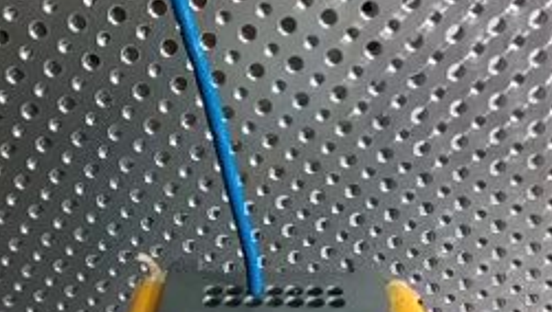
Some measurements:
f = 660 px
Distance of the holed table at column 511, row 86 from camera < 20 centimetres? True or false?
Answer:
false
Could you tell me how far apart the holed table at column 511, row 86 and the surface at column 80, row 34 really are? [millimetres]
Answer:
I'd say 220 millimetres.
